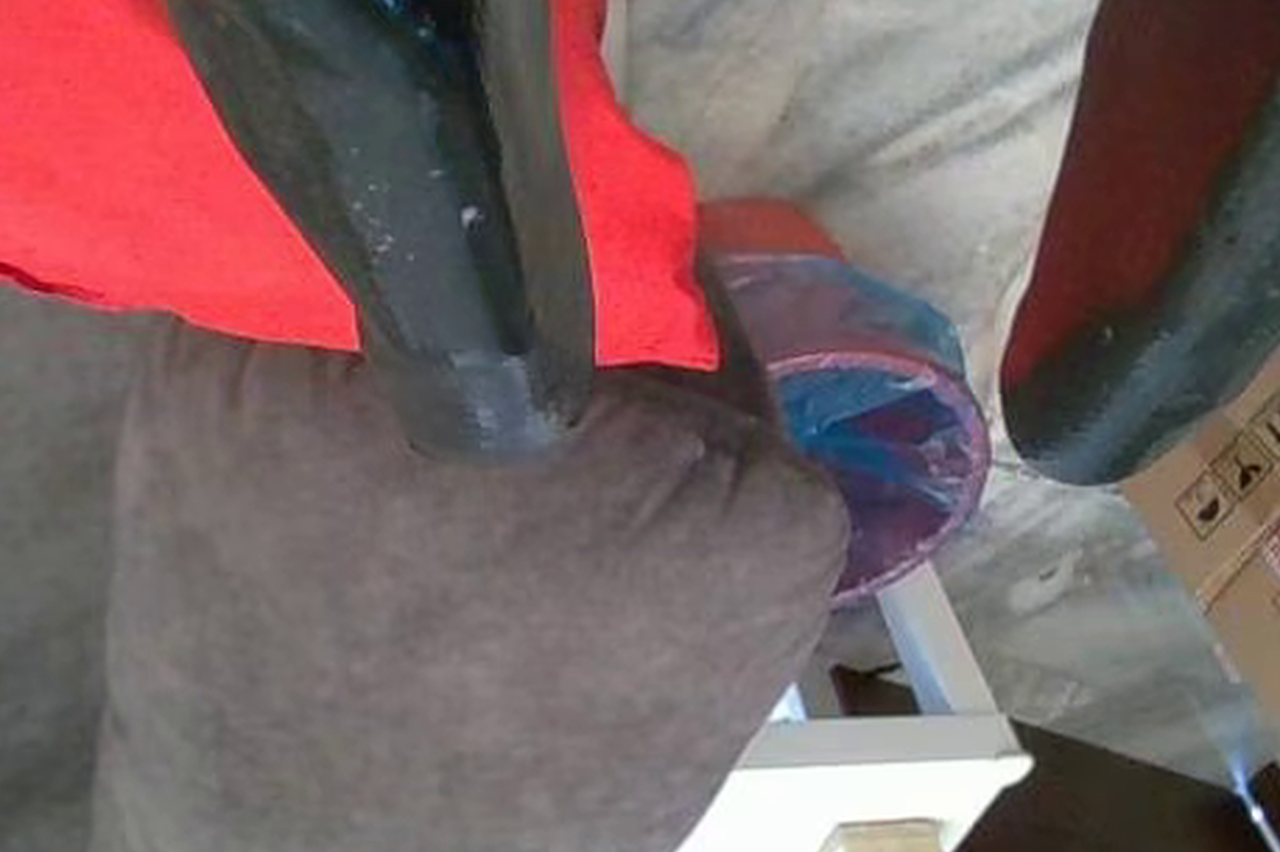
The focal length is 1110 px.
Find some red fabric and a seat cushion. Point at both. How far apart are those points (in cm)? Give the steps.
Red fabric: pixel (12, 118), depth ≈ 27.0 cm
Seat cushion: pixel (428, 702), depth ≈ 38.7 cm
Difference in the image plane ≈ 18.6 cm
Depth difference = 38.7 - 27.0 = 11.7 cm
Straight-line distance = sqrt(difference in the image plane^2 + depth difference^2) = sqrt(18.6^2 + 11.7^2) = 22.0 cm
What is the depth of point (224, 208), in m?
0.288
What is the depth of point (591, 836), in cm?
45.3
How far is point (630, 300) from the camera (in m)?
0.346
